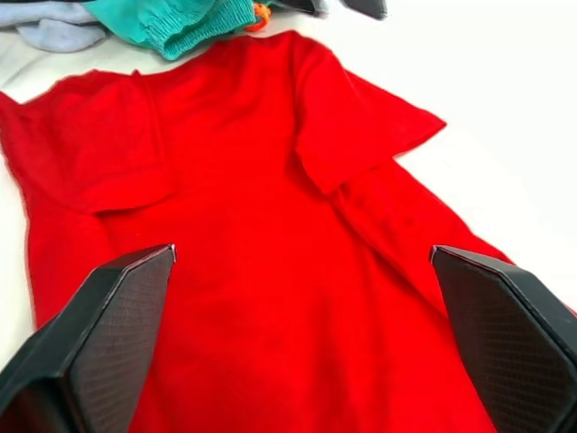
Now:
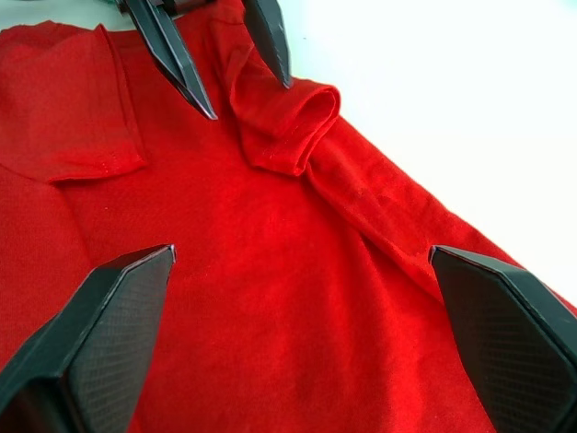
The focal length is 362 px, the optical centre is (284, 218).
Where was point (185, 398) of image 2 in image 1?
[204, 402]
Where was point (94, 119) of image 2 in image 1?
[129, 155]
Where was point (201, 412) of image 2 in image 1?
[218, 415]
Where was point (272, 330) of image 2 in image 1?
[282, 341]
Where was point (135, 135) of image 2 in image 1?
[164, 168]
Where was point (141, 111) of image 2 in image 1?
[169, 146]
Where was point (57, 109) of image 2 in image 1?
[99, 148]
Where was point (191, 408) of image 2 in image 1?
[209, 411]
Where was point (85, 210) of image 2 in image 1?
[121, 235]
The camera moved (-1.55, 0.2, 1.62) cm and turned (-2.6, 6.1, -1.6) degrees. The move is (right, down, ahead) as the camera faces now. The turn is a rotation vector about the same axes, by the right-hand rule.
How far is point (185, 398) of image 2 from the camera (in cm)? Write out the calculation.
Same point in image 1: (204, 402)
Lens distortion: small
Corrected for the turn = (204, 402) rotated by (2.6, -6.1, 1.6) degrees = (160, 384)
Shift in x = 160 - 185 = -25 px
Pixels from centre = 160 - 284 = -124 px
Depth = (focal length * move right - pixels from centre * move ahead) / shift = (362 * (-1.55) - (-124) * 1.62) / (-25) = (-561.1 - (-200.88)) / (-25) = -360.22 / (-25) = 14.4 cm
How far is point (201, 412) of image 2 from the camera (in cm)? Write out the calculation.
Same point in image 1: (218, 415)
Lens distortion: small
Corrected for the turn = (218, 415) rotated by (2.6, -6.1, 1.6) degrees = (174, 397)
Shift in x = 174 - 201 = -27 px
Pixels from centre = 174 - 284 = -110 px
Depth = (focal length * move right - pixels from centre * move ahead) / shift = (362 * (-1.55) - (-110) * 1.62) / (-27) = (-561.1 - (-178.2)) / (-27) = -382.9 / (-27) = 14.2 cm
